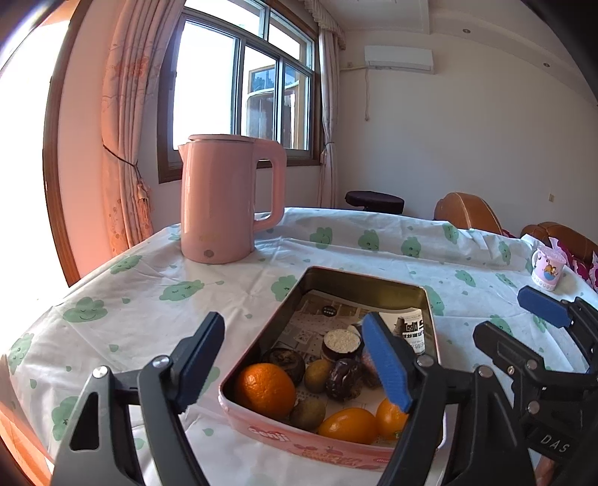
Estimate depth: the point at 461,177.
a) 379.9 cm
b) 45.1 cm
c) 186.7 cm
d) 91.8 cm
c) 186.7 cm

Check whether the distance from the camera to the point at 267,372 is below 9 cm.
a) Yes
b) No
b) No

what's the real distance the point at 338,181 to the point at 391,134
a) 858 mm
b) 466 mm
a) 858 mm

